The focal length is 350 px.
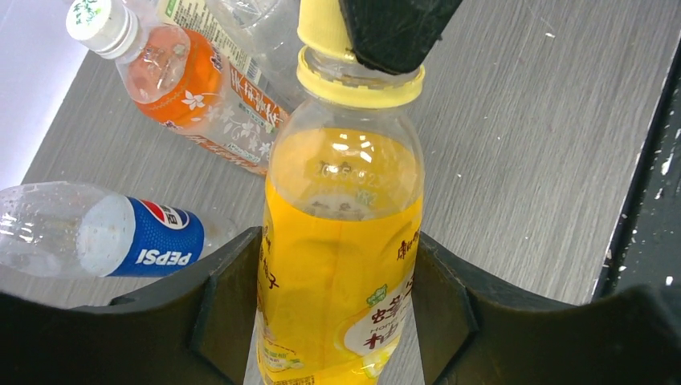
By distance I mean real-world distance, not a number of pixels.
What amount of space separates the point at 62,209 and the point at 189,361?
0.617 ft

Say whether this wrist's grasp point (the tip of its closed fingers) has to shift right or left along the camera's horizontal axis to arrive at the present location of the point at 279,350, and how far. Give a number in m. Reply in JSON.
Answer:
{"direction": "left", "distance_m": 0.019}

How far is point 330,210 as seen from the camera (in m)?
0.090

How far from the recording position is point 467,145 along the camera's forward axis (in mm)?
325

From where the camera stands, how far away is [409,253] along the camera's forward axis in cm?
11.0

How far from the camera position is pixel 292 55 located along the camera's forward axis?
0.926 ft

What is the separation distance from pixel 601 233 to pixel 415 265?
0.780 ft

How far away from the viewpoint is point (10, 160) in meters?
0.503

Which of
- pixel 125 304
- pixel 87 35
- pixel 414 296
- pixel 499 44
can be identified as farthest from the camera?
pixel 499 44

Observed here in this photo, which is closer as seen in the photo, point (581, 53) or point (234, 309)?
point (234, 309)

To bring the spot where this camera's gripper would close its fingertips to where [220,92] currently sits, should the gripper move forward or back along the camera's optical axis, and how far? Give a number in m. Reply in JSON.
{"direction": "forward", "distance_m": 0.087}

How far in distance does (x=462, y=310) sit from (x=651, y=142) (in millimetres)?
310

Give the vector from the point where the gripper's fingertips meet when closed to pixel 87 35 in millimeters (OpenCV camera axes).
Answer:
(-126, -99, 26)

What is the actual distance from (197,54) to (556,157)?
0.972 ft

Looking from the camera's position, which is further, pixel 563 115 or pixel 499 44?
pixel 499 44

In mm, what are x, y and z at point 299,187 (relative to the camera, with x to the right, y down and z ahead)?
(-11, -2, 91)

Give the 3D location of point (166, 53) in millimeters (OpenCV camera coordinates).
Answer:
(-104, -84, 207)

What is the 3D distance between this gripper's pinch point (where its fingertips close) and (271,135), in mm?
194

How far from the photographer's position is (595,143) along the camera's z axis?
293 mm

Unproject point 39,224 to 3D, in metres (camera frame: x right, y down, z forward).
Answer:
(-0.172, 0.018, 0.196)

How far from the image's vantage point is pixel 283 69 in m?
0.289

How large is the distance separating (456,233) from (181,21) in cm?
29.2

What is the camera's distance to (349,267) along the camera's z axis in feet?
0.321

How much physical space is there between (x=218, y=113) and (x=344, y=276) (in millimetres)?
187

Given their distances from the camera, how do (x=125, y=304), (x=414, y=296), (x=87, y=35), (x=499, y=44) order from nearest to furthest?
(x=125, y=304) < (x=414, y=296) < (x=87, y=35) < (x=499, y=44)

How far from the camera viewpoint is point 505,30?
337 mm

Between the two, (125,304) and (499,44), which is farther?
(499,44)
